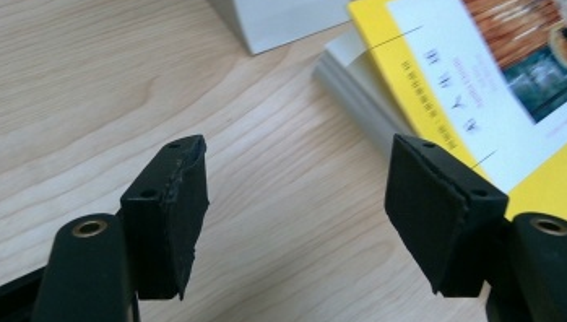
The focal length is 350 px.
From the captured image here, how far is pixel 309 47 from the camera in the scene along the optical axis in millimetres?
207

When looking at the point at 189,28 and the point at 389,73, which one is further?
the point at 189,28

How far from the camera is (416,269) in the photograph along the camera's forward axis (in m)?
0.152

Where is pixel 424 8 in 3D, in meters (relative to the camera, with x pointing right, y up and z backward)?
(0.066, 0.072, -0.169)

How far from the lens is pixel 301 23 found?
0.705ft

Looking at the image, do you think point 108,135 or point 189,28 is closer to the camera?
point 108,135

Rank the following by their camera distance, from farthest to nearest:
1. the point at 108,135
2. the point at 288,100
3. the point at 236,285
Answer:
the point at 288,100
the point at 108,135
the point at 236,285

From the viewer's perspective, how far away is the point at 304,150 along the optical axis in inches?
6.80

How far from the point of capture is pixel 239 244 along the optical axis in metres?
0.145

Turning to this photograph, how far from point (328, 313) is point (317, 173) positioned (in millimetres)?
62

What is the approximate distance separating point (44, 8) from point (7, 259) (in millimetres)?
139

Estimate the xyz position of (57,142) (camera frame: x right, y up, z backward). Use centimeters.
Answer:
(-10.1, 0.8, -15.4)

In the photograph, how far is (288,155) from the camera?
0.170 metres

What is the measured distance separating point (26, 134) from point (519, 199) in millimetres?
222

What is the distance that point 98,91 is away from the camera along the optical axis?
170 mm

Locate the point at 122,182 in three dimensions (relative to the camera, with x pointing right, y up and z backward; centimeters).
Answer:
(-7.0, -1.0, -15.0)

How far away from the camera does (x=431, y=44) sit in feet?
0.541

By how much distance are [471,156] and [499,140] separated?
0.021 metres

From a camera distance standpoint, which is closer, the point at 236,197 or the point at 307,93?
the point at 236,197

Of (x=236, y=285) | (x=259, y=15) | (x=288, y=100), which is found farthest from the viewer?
(x=259, y=15)

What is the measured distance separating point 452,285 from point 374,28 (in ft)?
0.371

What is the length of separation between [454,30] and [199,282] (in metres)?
0.165

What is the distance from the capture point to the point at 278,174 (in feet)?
0.538
